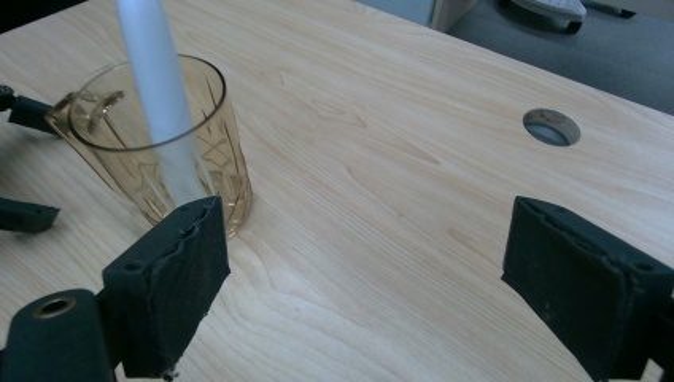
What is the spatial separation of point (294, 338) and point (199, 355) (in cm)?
5.4

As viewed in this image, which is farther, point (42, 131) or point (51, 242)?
point (42, 131)

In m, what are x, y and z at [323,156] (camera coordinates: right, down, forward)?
(-0.011, -0.028, 0.286)

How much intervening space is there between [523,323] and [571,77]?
4.699 ft

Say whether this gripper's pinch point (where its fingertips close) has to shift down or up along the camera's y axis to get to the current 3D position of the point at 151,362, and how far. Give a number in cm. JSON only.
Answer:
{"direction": "down", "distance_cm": 2.6}

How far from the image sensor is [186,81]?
20.8 cm

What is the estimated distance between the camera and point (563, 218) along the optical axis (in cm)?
7.8

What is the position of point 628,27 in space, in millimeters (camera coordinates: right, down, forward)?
(1285, -716, 1511)

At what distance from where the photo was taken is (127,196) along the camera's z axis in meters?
0.185

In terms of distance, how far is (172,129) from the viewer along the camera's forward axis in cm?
19.4

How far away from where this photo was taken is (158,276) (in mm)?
62

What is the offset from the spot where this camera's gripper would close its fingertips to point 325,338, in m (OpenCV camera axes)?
(-0.015, 0.080, 0.089)

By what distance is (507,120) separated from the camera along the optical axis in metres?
0.316

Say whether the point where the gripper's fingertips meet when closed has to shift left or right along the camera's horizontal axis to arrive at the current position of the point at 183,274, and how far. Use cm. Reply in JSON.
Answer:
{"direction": "left", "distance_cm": 4.1}

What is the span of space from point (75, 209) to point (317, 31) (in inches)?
11.89

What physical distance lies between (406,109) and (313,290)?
19.1cm

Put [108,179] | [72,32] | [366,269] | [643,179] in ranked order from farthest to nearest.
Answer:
1. [72,32]
2. [643,179]
3. [366,269]
4. [108,179]

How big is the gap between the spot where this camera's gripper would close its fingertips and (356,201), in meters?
0.148

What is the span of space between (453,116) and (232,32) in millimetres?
268

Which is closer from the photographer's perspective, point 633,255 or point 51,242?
point 633,255

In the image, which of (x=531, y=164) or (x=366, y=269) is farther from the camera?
(x=531, y=164)

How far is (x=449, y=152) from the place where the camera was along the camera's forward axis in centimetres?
29.1

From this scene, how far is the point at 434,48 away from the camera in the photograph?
38.3cm

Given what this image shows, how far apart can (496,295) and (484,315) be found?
0.017 meters

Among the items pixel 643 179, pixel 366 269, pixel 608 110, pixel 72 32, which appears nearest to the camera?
pixel 366 269

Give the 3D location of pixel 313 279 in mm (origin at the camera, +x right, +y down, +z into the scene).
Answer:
(-14, 57, 223)

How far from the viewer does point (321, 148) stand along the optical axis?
29.2 centimetres
